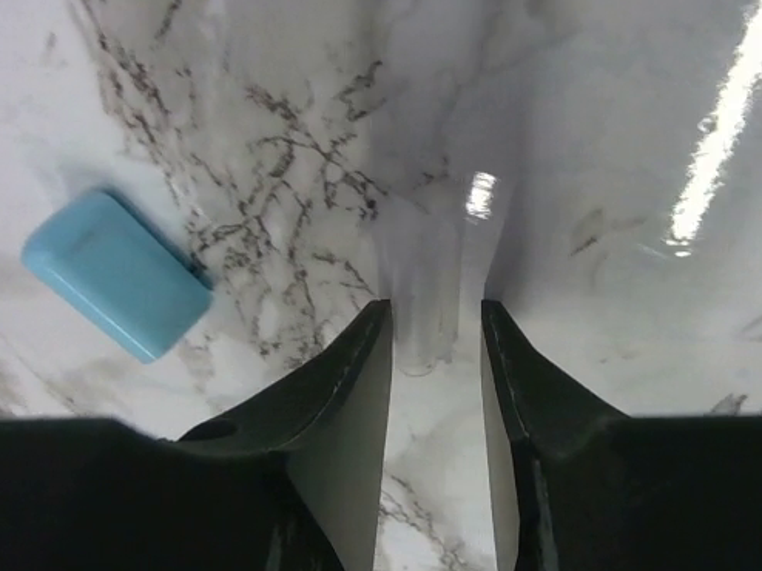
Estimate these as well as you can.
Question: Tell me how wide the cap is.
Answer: 2.4 cm

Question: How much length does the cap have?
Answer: 4.0 cm

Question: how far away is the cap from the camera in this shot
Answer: 14.2 cm

